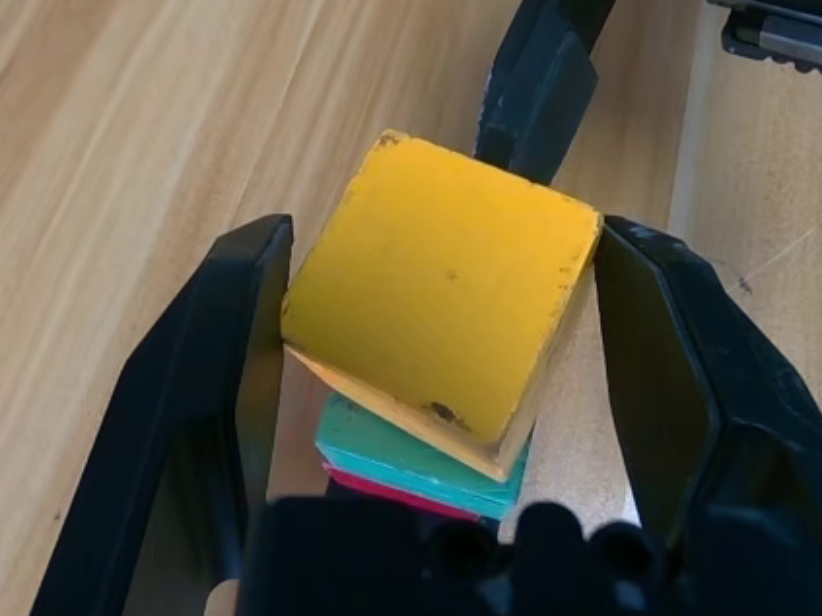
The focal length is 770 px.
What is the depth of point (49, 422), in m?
0.242
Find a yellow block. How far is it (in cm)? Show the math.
Pixel: (445, 282)
Opposite edges: (311, 250), (551, 346)
Apparent size = √((551 − 311)² + (346 − 250)²) = 258 px
Physical size ≈ 4.0 cm
Distance from the camera = focal length × physical size / apparent size = 770 × 4.0 / 258 = 11.9 cm
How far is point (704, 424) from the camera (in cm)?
8.2
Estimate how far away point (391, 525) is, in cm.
6.3
